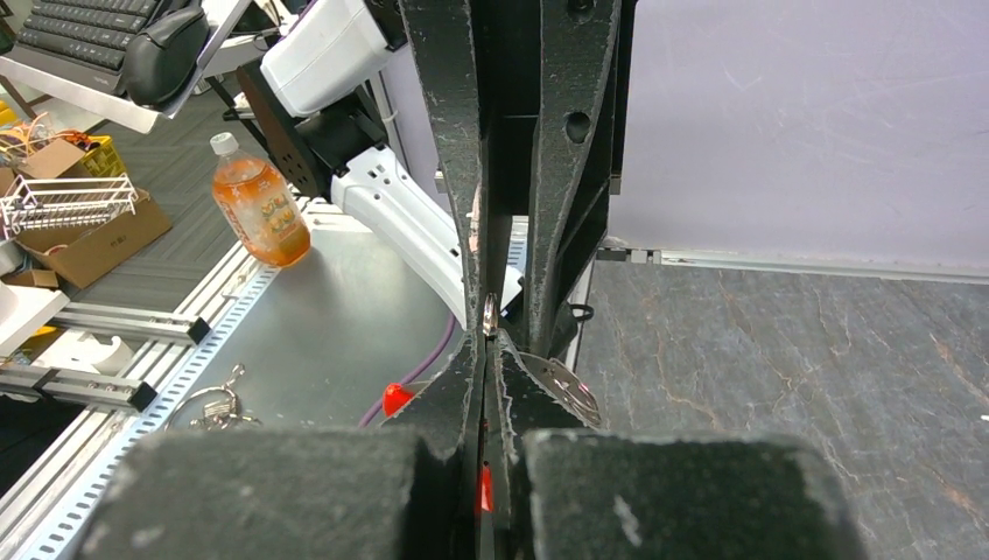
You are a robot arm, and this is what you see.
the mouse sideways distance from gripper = Left by 0.271 m
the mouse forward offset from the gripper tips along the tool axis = 0.335 m
